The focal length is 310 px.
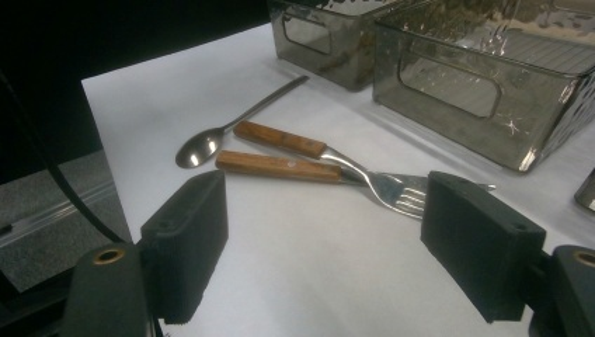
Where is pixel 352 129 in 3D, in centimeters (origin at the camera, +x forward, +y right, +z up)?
(27.7, 5.1, 3.5)

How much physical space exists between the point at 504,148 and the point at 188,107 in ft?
0.97

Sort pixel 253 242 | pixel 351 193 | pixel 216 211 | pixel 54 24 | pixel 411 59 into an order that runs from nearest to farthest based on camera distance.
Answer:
1. pixel 216 211
2. pixel 253 242
3. pixel 351 193
4. pixel 411 59
5. pixel 54 24

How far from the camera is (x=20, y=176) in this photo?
1255 mm

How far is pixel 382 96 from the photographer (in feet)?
0.95

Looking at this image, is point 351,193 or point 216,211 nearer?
point 216,211

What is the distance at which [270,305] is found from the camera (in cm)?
16.7

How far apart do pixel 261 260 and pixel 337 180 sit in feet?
0.26

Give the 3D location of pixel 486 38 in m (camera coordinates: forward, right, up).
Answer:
(0.376, 0.235, 0.162)

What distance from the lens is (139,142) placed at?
0.30 meters

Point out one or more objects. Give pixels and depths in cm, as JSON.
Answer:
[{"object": "steel spoon", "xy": [211, 141], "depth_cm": 27.9}]

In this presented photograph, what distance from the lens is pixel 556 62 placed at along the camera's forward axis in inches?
12.72

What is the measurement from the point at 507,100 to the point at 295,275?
0.17 meters

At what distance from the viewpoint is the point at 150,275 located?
0.07 m

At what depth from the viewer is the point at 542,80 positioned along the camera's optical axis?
174mm

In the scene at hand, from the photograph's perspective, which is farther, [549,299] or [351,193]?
[351,193]

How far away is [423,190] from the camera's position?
0.699 feet

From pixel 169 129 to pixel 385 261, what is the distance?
0.24 meters
